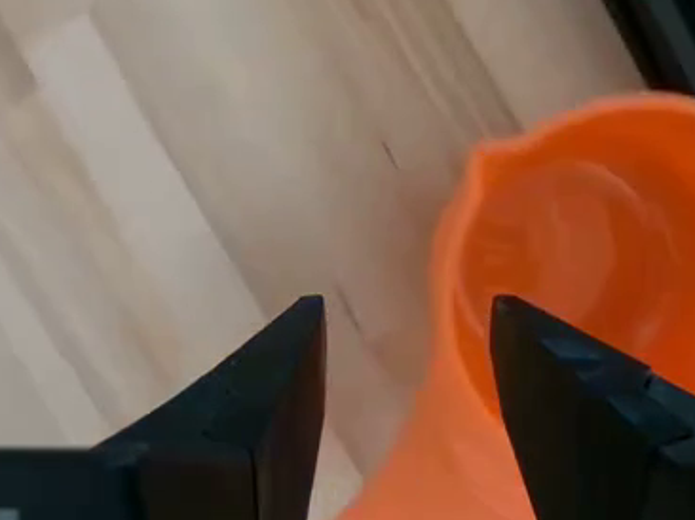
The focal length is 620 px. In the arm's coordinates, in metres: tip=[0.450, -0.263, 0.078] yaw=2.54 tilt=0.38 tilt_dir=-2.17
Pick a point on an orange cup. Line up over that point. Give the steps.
Orange cup: pixel (635, 217)
Spot straight below the gripper: (394, 279)
Error right in the picture ≈ 0.070 m
Error up in the picture ≈ 0.019 m
Picture right, in the arm's axes = (cos(yaw), sin(yaw)) = (cos(2.54), sin(2.54)) = (-0.824, 0.566)
Picture up, in the arm's axes = (-sin(yaw), cos(yaw)) = (-0.566, -0.824)
Move = error right × picture right + error up × picture up = 0.070 × (-0.824, 0.566) + 0.019 × (-0.566, -0.824) = (-0.068, 0.024) m
New position = tip + move = (0.450, -0.263) + (-0.068, 0.024) = (0.382, -0.239) m
Distance to move = √((-0.068)² + 0.024²) = 0.072 m
Lined up before the move (within 0.02 m)? 0.072 ≥ 0.02, so no
